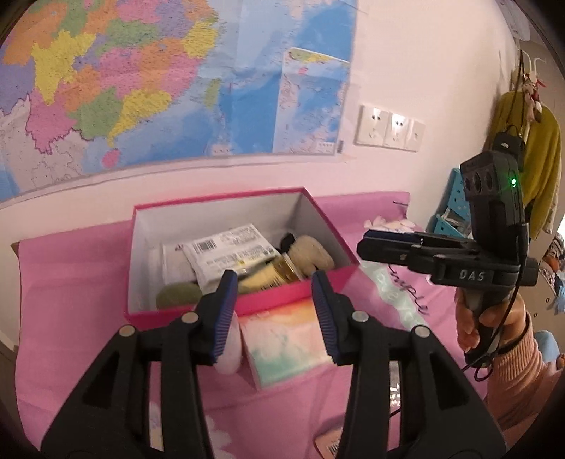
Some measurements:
Checking: how far is the pink box near (283, 294) from my camera right now?
A. 15 cm
B. 23 cm
=> B
What's the range from the camera to the spot at (387, 211)?
A. 36 cm
B. 54 cm
=> B
Is the spot at (319, 367) at less than 10 cm from the camera?
A. Yes
B. No
=> B
Which is nearer to us in this shot, the spot at (327, 244) or the spot at (412, 336)?
A. the spot at (327, 244)
B. the spot at (412, 336)
=> B
Who is nearer to the camera, the spot at (300, 71) or the spot at (244, 58)?
A. the spot at (300, 71)
B. the spot at (244, 58)
=> B
Judging from the image, how far is the spot at (300, 71) from the pink box near (283, 294)?
A. 33 cm
B. 61 cm
=> A
Report the depth value at the spot at (254, 88).
A. 19 cm
B. 28 cm
=> B
If you stretched a string from the spot at (254, 88) straight to the spot at (387, 211), how long would it be?
A. 46 cm
B. 65 cm
=> A
